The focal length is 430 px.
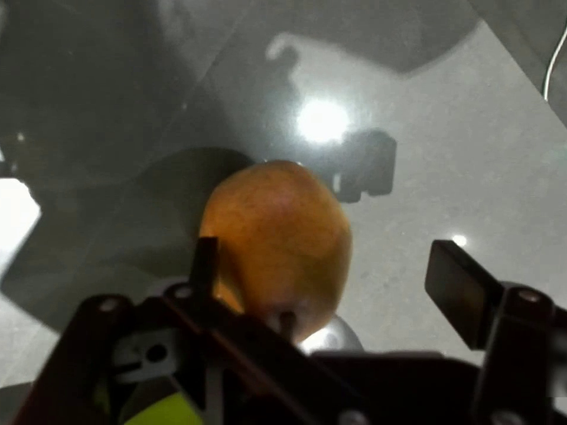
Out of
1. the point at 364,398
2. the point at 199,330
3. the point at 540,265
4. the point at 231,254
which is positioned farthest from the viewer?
the point at 540,265

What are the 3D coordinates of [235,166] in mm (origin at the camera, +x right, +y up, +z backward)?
(-23, 22, -205)

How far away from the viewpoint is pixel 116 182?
0.182m

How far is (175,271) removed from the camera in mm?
204

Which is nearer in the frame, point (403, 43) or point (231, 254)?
point (231, 254)

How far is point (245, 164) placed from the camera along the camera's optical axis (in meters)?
0.207

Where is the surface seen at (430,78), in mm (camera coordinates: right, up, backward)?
(79, 73, -242)

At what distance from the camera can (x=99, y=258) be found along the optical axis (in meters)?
0.187

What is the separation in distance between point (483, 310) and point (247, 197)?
0.083 m

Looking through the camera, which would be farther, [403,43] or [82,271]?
[403,43]

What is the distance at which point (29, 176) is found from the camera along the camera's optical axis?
167 millimetres

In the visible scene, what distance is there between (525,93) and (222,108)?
0.193 metres

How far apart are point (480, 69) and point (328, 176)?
0.110m

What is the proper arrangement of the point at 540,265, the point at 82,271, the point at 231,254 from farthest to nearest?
the point at 540,265 → the point at 82,271 → the point at 231,254

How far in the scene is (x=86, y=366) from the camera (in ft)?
0.278

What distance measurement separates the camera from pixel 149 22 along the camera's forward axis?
0.568ft

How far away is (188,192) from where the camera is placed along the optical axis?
0.198 meters

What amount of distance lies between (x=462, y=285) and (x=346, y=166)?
10.4 centimetres

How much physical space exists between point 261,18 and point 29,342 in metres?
0.176

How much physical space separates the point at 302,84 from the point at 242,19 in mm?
41

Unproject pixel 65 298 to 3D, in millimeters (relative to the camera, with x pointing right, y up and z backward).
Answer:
(-96, -38, -184)

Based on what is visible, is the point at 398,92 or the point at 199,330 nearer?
the point at 199,330

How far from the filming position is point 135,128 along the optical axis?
0.180 meters
